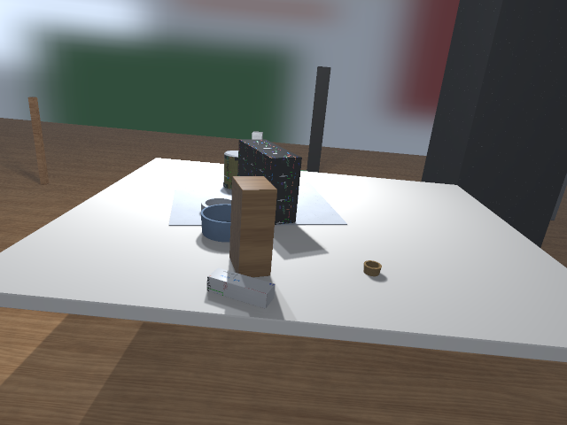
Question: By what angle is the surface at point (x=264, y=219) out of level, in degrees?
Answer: about 90 deg

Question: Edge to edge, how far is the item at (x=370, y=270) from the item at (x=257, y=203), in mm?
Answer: about 186 mm

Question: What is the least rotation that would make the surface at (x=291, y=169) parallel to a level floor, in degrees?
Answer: about 90 deg

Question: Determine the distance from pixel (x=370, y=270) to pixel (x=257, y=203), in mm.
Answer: about 264 mm

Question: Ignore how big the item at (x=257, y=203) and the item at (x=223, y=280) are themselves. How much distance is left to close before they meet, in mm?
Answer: about 26 mm

